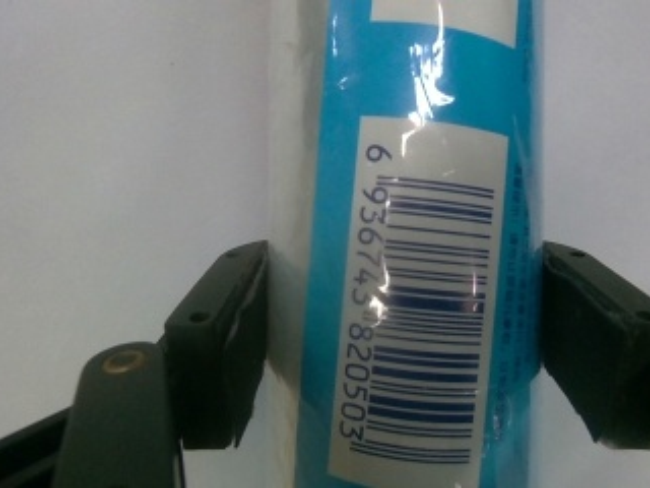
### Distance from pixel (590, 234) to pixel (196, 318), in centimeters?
14.2 centimeters

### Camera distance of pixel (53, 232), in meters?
0.136 meters

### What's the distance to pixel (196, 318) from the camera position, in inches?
2.8 inches

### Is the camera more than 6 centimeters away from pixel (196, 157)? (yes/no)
yes

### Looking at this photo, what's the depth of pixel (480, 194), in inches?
2.8 inches

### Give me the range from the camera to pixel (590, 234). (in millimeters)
152 millimeters

